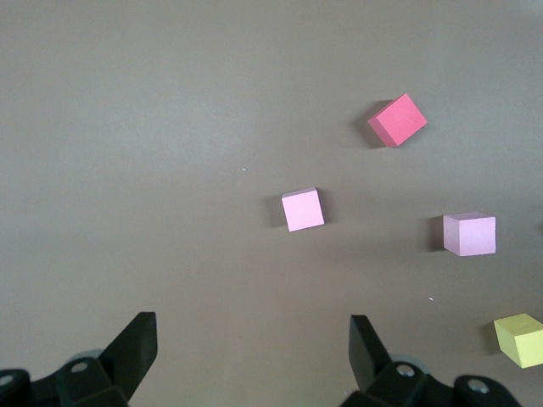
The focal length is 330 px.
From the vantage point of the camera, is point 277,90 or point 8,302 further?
point 8,302

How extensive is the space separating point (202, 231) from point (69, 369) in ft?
1.763

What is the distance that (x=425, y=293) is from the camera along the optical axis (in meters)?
0.631

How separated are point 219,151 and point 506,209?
54.1cm

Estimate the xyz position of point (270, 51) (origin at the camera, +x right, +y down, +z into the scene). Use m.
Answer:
(-0.007, -0.276, 0.579)

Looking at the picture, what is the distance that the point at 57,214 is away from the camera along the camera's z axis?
64.0 cm

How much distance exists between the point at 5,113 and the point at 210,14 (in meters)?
0.428

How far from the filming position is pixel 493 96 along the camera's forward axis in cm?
57.4

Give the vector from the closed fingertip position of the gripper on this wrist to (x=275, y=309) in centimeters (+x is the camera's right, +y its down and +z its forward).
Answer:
(1.3, 13.9, 48.4)

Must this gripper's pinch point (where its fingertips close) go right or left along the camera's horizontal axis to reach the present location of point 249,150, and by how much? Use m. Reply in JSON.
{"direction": "left", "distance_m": 0.036}

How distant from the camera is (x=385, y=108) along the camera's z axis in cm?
54.1

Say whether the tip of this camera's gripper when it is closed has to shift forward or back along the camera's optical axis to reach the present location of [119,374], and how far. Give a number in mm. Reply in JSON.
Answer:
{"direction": "back", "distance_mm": 47}

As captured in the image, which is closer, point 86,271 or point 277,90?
point 277,90

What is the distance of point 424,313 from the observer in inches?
25.06

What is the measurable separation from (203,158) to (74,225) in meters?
0.292

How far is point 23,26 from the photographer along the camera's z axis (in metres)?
0.590

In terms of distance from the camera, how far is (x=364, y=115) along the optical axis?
1.932ft

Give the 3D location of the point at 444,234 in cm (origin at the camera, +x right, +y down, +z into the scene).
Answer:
(31.6, 5.1, 60.9)

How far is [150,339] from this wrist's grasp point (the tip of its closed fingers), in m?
0.049

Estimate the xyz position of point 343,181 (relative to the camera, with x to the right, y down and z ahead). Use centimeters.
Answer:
(12.7, -4.7, 60.8)

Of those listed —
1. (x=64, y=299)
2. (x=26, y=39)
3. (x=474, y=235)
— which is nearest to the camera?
(x=474, y=235)

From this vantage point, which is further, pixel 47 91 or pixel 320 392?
pixel 320 392

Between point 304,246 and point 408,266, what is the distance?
20.3 centimetres

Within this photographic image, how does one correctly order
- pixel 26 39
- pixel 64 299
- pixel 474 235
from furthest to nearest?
1. pixel 64 299
2. pixel 26 39
3. pixel 474 235

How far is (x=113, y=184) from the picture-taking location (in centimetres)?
62.7

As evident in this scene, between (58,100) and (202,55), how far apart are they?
0.285 m

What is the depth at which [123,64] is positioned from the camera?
593 mm
